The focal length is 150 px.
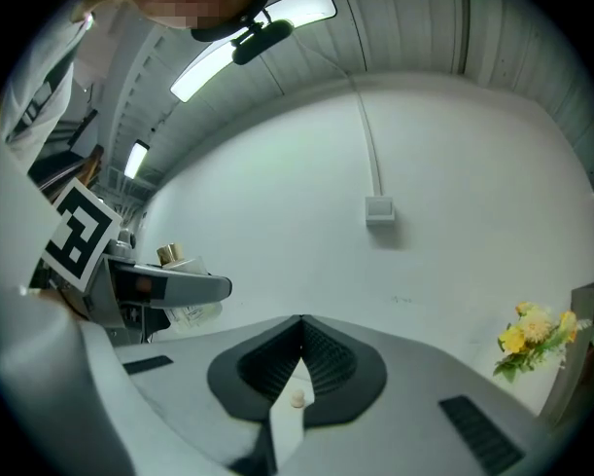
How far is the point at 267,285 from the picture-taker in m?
0.533

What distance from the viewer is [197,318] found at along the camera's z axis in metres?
0.137

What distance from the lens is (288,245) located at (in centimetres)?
53.9

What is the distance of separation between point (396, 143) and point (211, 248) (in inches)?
39.44

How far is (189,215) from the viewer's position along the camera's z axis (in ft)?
3.230

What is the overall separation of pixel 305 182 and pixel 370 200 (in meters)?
0.276

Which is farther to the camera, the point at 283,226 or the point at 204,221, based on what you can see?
the point at 204,221

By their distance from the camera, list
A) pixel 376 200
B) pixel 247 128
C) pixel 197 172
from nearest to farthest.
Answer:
1. pixel 376 200
2. pixel 247 128
3. pixel 197 172

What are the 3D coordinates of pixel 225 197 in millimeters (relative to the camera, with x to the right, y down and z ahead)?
(-426, -242, 807)

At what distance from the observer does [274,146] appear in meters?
0.737

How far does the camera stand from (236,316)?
563mm

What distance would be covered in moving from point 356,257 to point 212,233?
75.3 cm

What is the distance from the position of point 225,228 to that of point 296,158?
0.501 meters

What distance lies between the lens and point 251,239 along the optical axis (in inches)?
24.63

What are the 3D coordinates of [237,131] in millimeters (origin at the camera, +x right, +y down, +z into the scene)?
(-492, -875, 1019)

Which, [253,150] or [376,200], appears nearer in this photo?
[376,200]

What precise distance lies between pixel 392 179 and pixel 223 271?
2.643 feet

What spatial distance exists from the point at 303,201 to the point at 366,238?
274 millimetres

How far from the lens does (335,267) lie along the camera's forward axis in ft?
1.461

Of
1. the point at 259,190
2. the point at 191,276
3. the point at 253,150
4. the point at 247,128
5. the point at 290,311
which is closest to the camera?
the point at 191,276

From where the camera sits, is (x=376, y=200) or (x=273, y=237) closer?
(x=376, y=200)

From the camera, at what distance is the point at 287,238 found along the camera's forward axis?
0.548 m

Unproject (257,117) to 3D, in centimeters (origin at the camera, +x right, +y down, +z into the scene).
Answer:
(-32.0, -95.7, 96.0)
